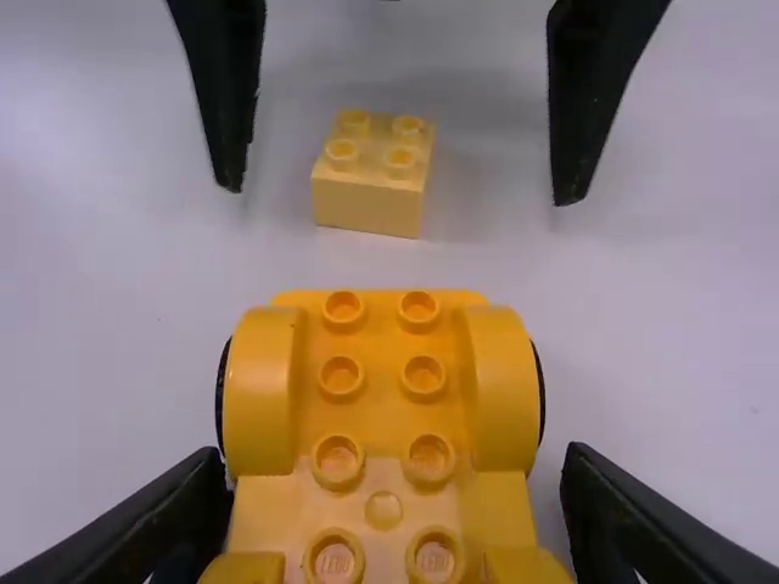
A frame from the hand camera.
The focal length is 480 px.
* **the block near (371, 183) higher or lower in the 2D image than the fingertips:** higher
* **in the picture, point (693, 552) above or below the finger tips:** below
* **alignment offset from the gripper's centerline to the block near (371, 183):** left: 0.006 meters, up: 0.043 meters
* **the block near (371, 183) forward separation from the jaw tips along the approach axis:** 0.063 meters
